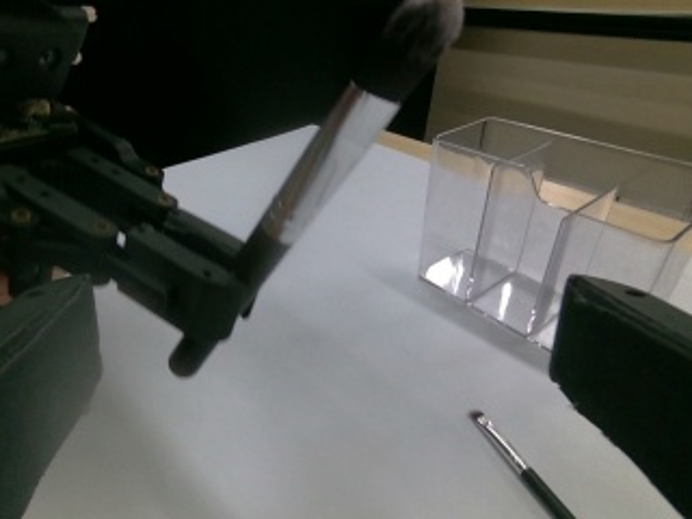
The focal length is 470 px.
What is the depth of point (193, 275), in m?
0.135
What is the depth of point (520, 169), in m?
0.235
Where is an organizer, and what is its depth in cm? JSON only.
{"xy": [574, 180], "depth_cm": 27.1}
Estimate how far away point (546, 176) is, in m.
0.282
